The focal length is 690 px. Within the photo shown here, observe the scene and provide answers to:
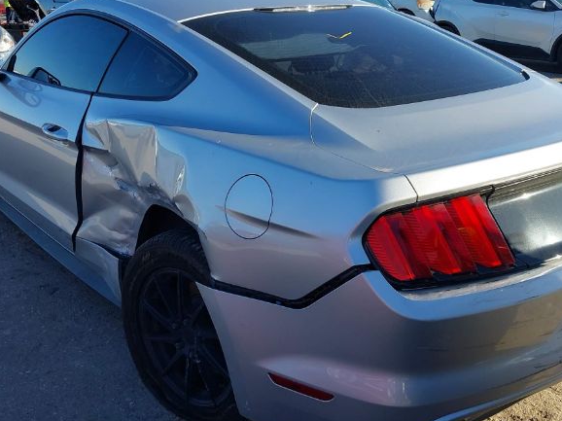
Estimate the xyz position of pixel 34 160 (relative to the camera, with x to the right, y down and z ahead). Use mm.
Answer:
(-1254, -254, 3555)

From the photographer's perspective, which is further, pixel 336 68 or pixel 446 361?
pixel 336 68

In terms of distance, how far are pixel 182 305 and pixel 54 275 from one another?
1.73m

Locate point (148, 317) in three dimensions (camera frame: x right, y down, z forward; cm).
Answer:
(-51, 41, 270)

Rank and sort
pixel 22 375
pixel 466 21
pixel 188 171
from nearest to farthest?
pixel 188 171
pixel 22 375
pixel 466 21

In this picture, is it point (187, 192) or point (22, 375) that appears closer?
point (187, 192)

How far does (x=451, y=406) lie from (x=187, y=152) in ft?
3.79

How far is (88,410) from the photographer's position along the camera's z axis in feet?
9.19

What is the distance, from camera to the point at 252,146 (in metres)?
2.15

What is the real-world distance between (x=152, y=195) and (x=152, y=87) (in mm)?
485

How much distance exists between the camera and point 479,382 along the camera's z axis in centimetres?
189

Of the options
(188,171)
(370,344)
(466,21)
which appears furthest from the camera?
(466,21)

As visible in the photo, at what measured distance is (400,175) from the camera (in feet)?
5.90

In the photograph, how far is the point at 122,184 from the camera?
274 centimetres

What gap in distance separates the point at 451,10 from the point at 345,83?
11.9m

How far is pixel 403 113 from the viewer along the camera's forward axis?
7.46 ft

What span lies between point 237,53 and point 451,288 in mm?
1278

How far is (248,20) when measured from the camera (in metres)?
2.89

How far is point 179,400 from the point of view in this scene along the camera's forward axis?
2.65 meters

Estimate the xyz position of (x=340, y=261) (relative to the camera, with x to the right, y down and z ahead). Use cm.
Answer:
(16, 13, 182)

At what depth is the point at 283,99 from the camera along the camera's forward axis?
2290 mm

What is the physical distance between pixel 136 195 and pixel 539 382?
158 centimetres

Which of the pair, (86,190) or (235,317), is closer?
(235,317)
